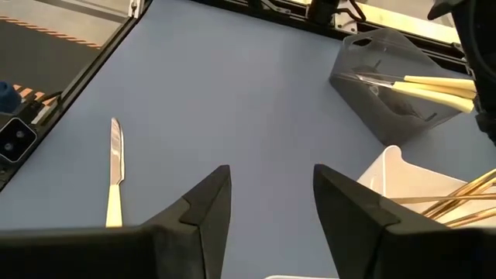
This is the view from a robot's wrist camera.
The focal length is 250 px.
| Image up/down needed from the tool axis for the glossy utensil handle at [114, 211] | down |
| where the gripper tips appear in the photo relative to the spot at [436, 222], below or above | above |
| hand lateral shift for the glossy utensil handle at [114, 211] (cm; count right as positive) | -16 |
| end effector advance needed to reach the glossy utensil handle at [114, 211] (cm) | 15 |
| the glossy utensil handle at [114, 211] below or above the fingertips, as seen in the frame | below |
